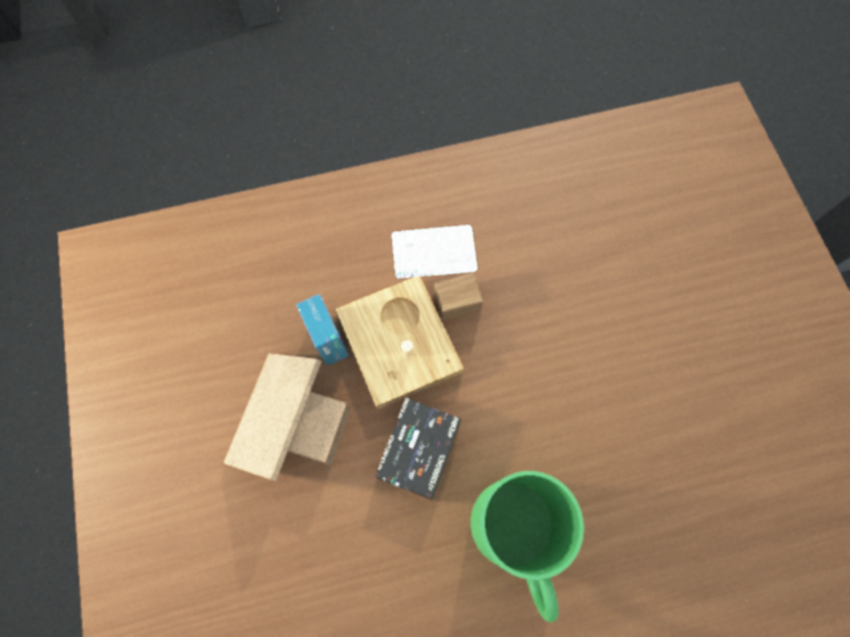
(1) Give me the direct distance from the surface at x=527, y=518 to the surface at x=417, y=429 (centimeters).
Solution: About 13.0 centimetres.
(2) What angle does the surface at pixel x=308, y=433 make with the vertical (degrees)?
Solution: About 90 deg.
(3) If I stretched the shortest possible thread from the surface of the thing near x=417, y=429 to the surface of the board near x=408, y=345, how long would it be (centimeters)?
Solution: About 0.6 centimetres.
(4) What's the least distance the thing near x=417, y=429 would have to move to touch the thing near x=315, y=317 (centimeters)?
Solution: About 7.6 centimetres.
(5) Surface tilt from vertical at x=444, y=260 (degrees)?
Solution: About 90 deg.
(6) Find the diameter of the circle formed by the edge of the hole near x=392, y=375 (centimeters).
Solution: About 1.0 centimetres.
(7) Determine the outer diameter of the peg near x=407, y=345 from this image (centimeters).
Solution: About 1.0 centimetres.
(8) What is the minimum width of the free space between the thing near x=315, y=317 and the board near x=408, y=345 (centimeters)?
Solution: About 0.6 centimetres.
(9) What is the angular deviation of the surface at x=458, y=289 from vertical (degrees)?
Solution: About 90 deg.
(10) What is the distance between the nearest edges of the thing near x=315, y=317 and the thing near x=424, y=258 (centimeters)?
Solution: About 8.1 centimetres.
